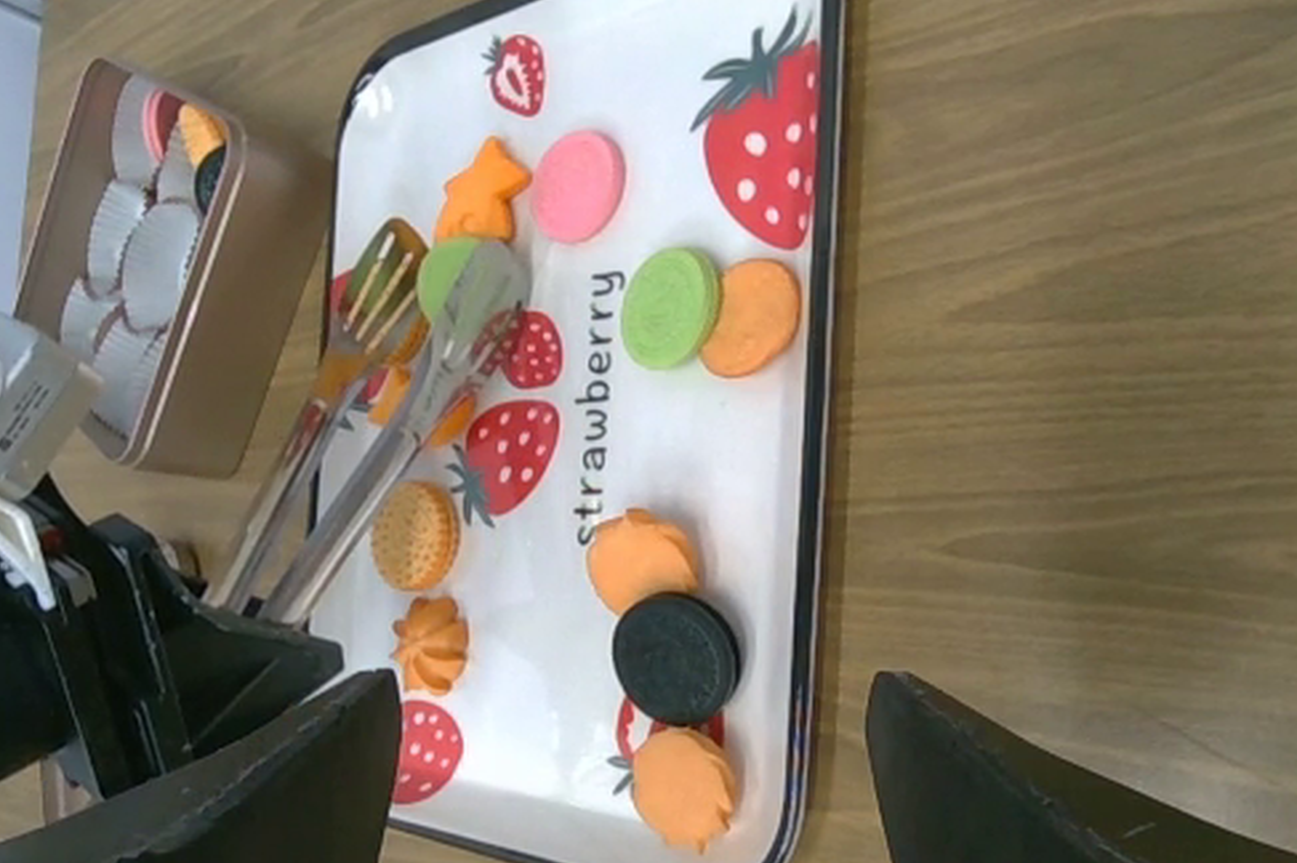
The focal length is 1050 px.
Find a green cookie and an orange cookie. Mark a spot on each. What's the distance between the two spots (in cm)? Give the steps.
Green cookie: pixel (672, 291), depth ≈ 37.6 cm
Orange cookie: pixel (414, 539), depth ≈ 44.8 cm
Gap in the image plane ≈ 14.1 cm
Depth gap = 44.8 − 37.6 = 7.2 cm
Total distance = √(gap in the image plane² + depth gap²) = √(14.1² + 7.2²) = 15.8 cm
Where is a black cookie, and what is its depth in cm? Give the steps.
Pixel: (672, 643)
Edges: (676, 595), (676, 725)
Span in pixels = 725 − 595 = 130 px
Physical span ≈ 4.5 cm
Distance = focal length × physical span ÷ span in pixels = 1050 × 4.5 ÷ 130 = 36.3 cm
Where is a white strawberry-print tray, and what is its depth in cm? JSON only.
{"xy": [709, 19], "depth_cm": 38.7}
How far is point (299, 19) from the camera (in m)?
0.558
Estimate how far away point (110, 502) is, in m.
0.646
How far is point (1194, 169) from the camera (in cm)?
28.8
